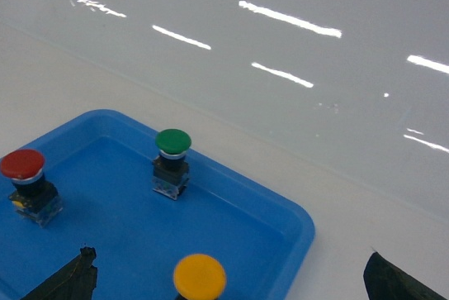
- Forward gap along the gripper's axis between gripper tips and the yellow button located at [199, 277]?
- Roughly 0.10 meters.
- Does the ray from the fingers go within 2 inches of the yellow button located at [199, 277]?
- no
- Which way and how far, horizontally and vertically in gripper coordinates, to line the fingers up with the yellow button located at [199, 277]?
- Go 0.01 meters left and 0.10 meters down.
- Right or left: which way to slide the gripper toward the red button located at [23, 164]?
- From what I can see, left.
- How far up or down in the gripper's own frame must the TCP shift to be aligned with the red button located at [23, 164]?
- Shift 0.06 meters down.
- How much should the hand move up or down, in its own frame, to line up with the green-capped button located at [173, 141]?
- It's 0.06 meters down.
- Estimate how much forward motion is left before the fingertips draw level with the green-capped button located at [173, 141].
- The green-capped button located at [173, 141]: 0.25 meters.
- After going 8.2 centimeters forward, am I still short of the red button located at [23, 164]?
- yes
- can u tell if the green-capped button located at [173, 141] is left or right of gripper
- It's left for the green-capped button located at [173, 141].
